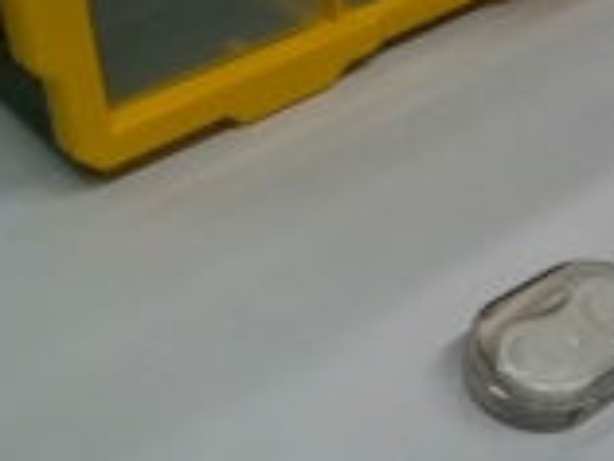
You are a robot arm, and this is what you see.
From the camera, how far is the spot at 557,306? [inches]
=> It's 10.1 in away.
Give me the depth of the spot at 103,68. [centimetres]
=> The camera is 31.7 cm from the spot at 103,68.
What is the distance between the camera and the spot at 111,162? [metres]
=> I'd estimate 0.327 m.
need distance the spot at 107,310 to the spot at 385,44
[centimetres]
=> I get 20.7 cm.
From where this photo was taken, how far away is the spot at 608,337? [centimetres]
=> Somewhere near 24.8 cm.
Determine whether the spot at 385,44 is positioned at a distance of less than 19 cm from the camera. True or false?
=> False.
